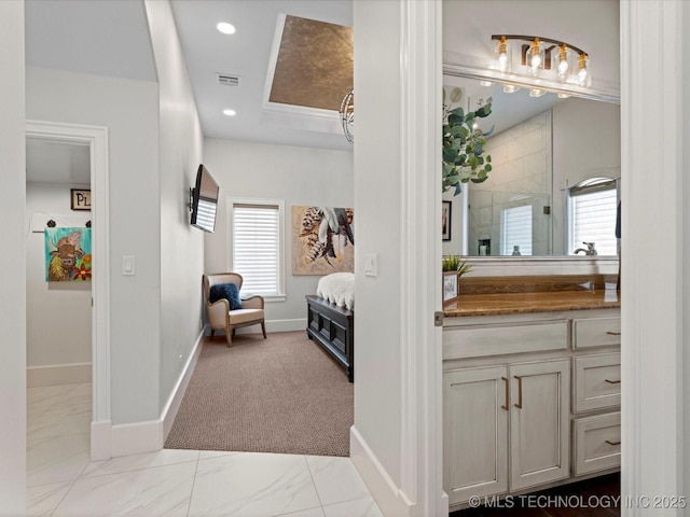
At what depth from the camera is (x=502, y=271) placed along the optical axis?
2314 mm

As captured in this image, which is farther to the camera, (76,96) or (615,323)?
(76,96)

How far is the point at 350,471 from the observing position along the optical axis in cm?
198

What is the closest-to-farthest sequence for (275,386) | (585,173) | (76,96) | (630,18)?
(630,18) < (76,96) < (585,173) < (275,386)

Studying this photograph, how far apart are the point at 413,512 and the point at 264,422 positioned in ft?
4.78

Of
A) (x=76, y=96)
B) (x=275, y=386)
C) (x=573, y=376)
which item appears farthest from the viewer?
(x=275, y=386)

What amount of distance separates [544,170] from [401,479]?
6.87 ft

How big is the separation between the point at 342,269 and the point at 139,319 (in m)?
3.87

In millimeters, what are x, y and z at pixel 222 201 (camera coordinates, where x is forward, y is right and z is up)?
(5340, -1837, 850)

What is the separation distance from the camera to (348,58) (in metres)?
3.44

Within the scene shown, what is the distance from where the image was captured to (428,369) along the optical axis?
1376 millimetres

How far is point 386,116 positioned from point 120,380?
2141 mm

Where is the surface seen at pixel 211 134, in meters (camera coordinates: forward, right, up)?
(5.12, -1.92, 1.79)

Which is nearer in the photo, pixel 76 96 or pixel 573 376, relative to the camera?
pixel 573 376

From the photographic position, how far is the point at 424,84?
1.37 meters

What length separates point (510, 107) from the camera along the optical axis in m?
2.29

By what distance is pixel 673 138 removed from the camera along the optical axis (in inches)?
21.6

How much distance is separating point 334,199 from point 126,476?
4.58 m

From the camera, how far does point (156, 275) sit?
2.22m

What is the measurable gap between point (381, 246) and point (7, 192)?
129 cm

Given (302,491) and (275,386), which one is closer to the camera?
(302,491)

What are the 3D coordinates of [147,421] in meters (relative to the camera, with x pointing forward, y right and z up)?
(2.19, -1.22, -1.01)

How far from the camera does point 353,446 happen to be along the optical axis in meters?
2.04
